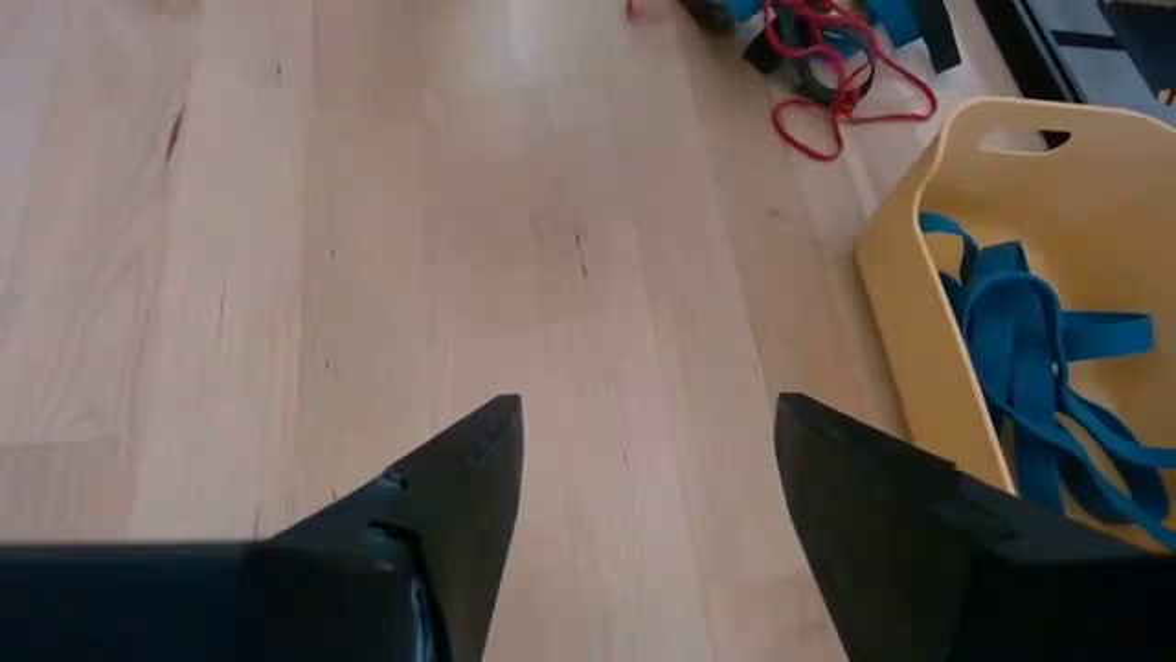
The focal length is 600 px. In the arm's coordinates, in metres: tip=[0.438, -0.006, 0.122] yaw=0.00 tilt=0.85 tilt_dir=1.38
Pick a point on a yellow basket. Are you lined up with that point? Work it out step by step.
Yellow basket: pixel (1079, 199)
Going straight down, the gripper lands at: (544, 528)
Gap right in the image ≈ 0.254 m
Gap up in the image ≈ 0.157 m
Image right, in the arm's axes = (cos(yaw), sin(yaw)) = (cos(0.00), sin(0.00)) = (1.000, 0.000)
Image up, in the arm's axes = (-sin(yaw), cos(yaw)) = (0.000, 1.000)
Move = gap right × image right + gap up × image up = 0.254 × (1.000, 0.000) + 0.157 × (0.000, 1.000) = (0.254, 0.157) m
Goal = tip + move = (0.438, -0.006) + (0.254, 0.157) = (0.692, 0.151) m
Length of the move = √(0.254² + 0.157²) = 0.299 m
Lined up (within 0.02 m)? 0.299 ≥ 0.02, so no
